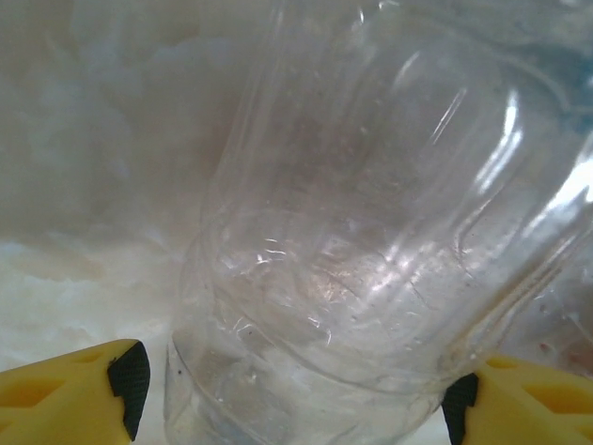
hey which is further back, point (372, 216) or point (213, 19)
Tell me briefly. Looks like point (372, 216).
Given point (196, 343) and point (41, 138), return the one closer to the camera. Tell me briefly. Pretty sure it's point (41, 138).
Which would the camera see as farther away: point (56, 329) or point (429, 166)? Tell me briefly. It would be point (56, 329).
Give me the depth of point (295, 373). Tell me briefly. Depth: 13.0 centimetres.
